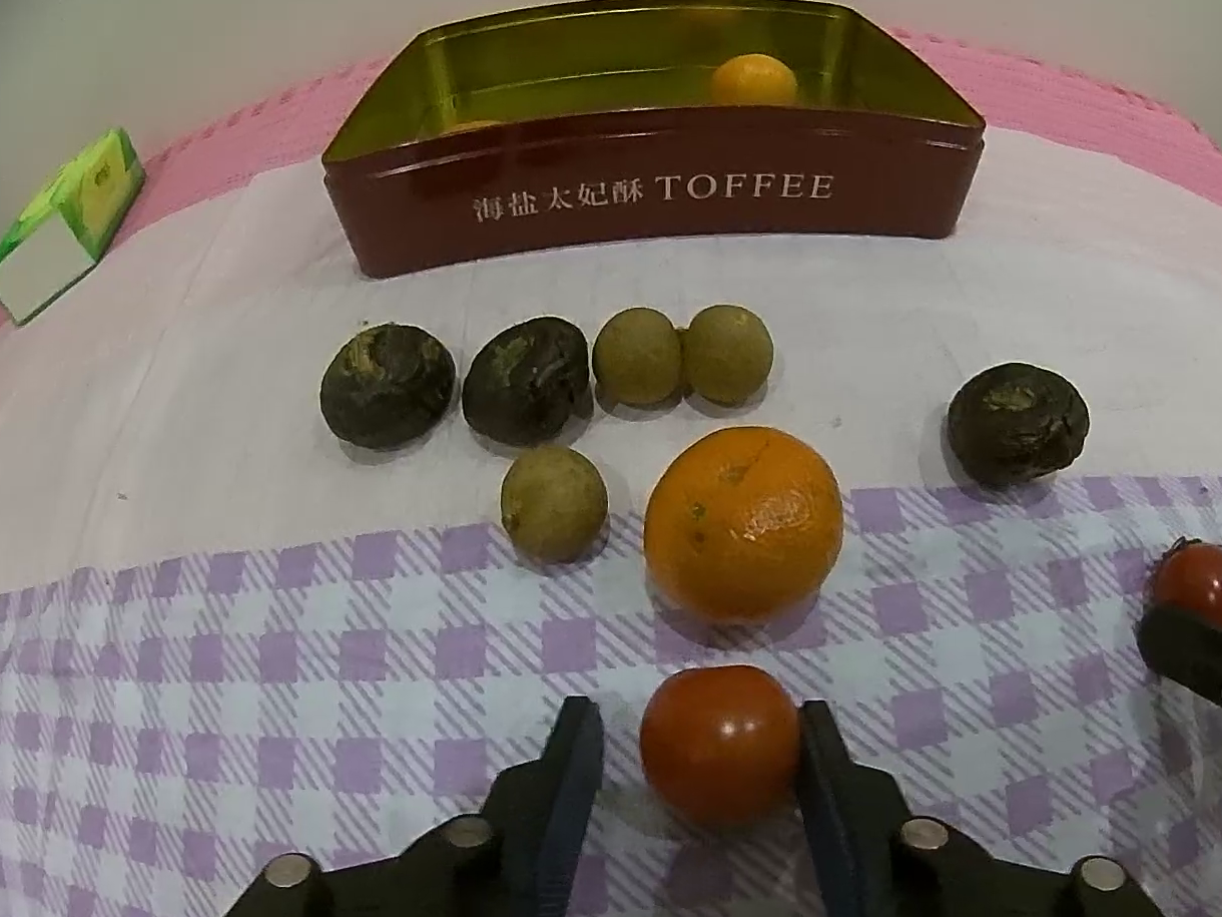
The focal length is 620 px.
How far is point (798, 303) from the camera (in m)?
0.187
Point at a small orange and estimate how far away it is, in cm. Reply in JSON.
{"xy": [756, 82], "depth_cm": 21.9}
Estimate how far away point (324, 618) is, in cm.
13.7
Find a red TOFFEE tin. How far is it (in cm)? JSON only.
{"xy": [651, 207], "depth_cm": 18.8}
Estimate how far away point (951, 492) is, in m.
0.159
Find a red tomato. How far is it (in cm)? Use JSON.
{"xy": [721, 749], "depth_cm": 10.3}
